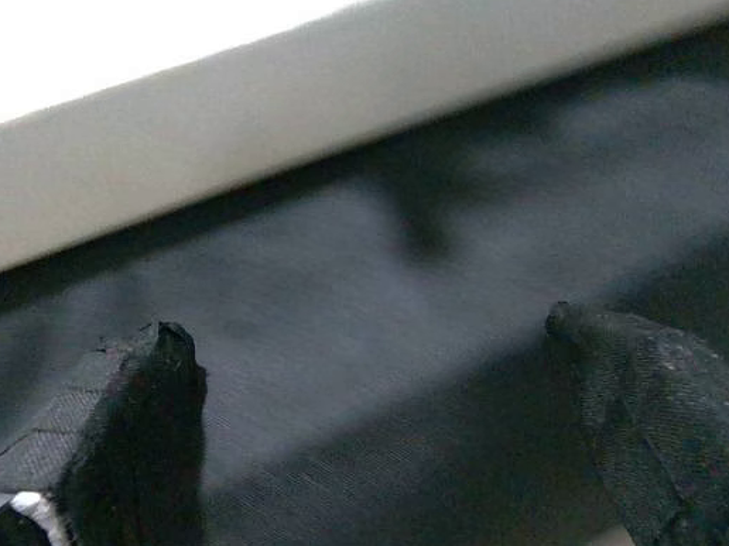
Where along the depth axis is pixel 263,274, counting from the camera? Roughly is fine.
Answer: about 0.12 metres
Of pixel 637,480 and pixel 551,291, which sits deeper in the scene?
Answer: pixel 551,291
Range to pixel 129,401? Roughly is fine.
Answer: about 0.08 metres
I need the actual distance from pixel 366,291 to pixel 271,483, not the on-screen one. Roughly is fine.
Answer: about 0.04 metres
